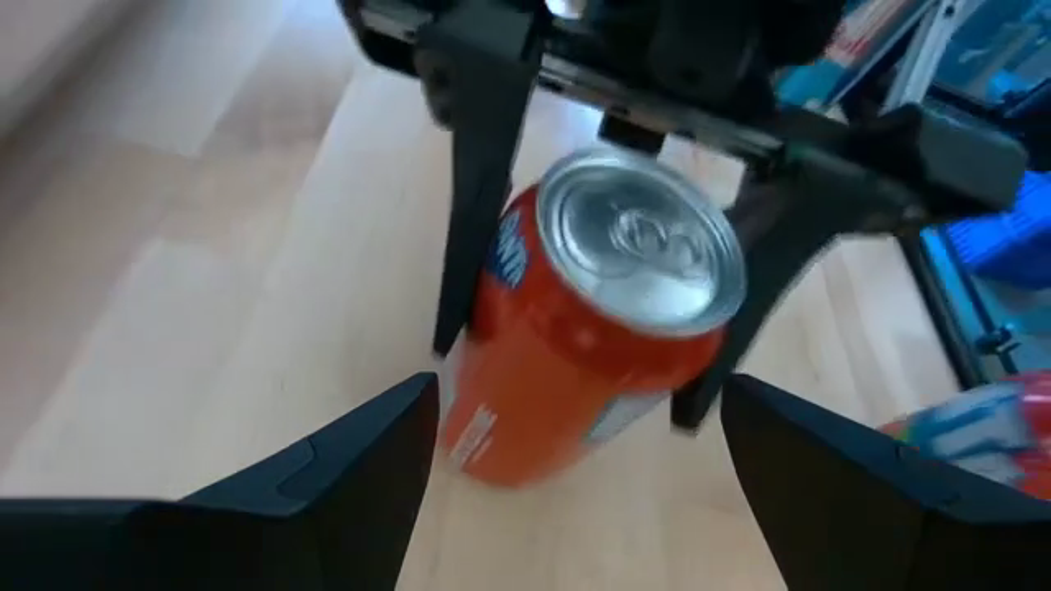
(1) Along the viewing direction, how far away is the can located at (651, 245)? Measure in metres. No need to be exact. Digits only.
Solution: 0.12
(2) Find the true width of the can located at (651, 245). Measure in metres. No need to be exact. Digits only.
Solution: 0.06
